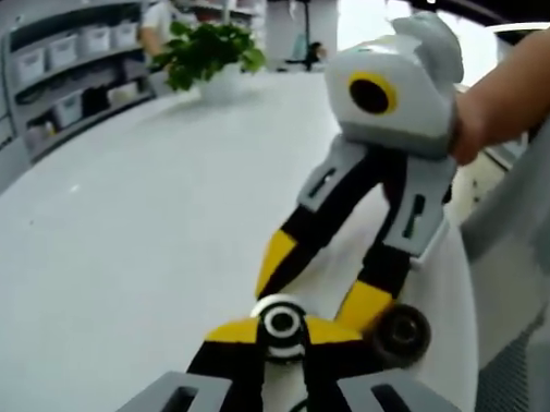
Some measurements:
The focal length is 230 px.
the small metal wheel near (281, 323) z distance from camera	0.124 m
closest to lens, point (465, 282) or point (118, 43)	point (465, 282)
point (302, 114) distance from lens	0.507 m
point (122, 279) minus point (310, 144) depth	-0.196 m
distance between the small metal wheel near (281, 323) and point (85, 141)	0.898 m
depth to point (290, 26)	3.671 m
